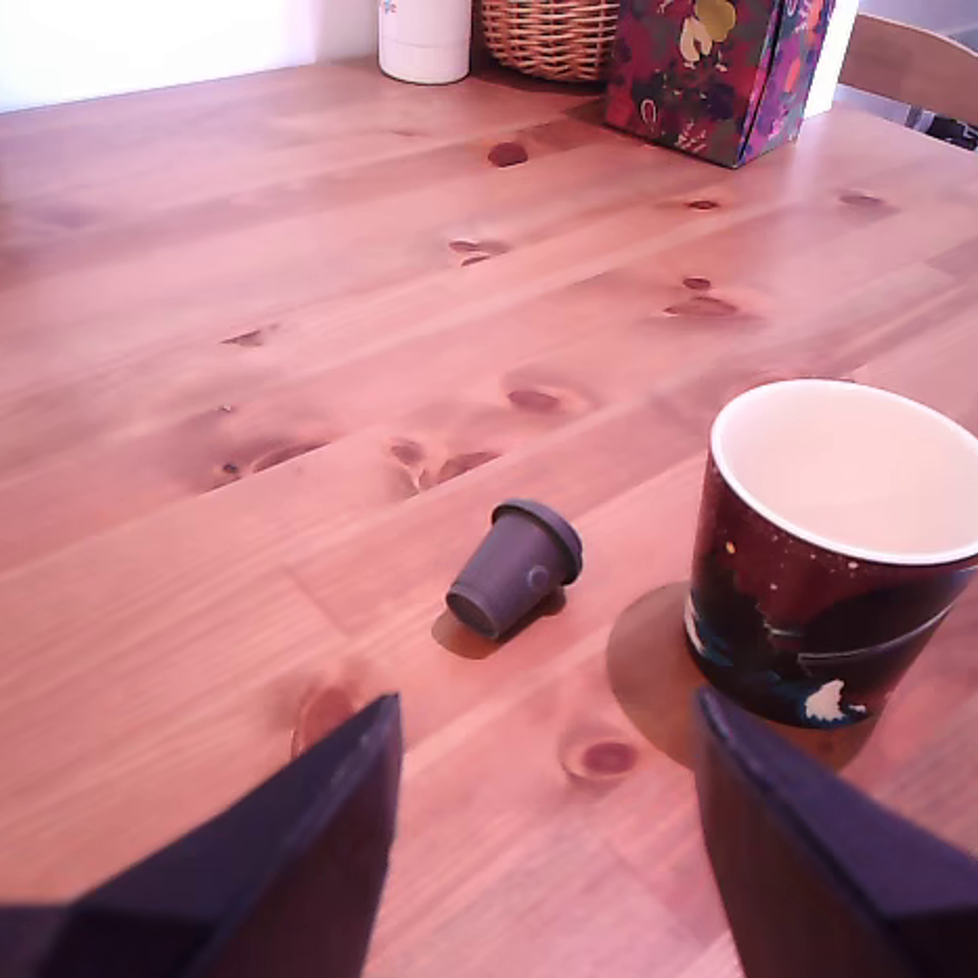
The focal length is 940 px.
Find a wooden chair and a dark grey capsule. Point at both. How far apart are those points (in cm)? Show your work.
Wooden chair: at (968, 74), depth ≈ 84.8 cm
Dark grey capsule: at (514, 568), depth ≈ 30.3 cm
Gap across the image ≈ 58.0 cm
Depth gap = 84.8 − 30.3 = 54.5 cm
Straight-line distance = √(gap across the image² + depth gap²) = √(58.0² + 54.5²) = 79.6 cm
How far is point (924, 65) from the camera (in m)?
0.879
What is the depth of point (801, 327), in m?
0.484
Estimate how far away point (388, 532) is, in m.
0.347
